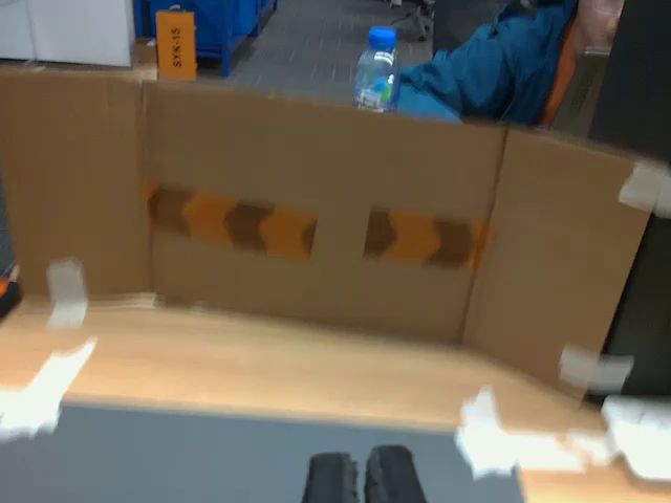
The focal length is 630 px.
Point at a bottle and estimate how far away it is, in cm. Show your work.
Location: (376, 67)
Edge pixels: (357, 64), (397, 71)
Size in the image = √((397 − 357)² + (71 − 64)²) = 41 px
True size ≈ 6.3 cm
Distance from the camera = focal length × true size ÷ size in the image = 630 × 6.3 ÷ 41 = 96.8 cm
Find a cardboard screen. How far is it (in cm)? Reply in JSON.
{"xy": [316, 240], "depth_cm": 59.6}
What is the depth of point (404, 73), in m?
1.263
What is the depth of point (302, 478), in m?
0.461
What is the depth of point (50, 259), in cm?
60.5
